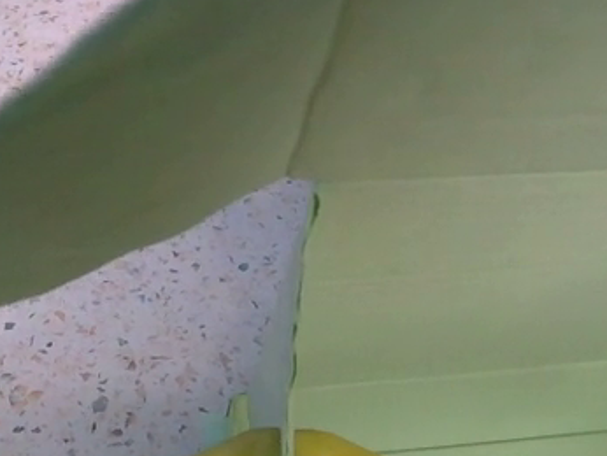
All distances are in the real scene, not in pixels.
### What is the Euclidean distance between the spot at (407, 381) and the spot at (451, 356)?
1.4 centimeters

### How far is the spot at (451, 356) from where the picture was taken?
15.0 centimeters

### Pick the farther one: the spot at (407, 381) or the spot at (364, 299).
the spot at (407, 381)

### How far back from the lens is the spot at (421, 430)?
18.3 centimeters

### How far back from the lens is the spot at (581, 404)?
18.2 centimeters

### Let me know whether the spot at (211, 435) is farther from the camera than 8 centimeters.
yes

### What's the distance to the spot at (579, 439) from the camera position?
19.8 centimeters

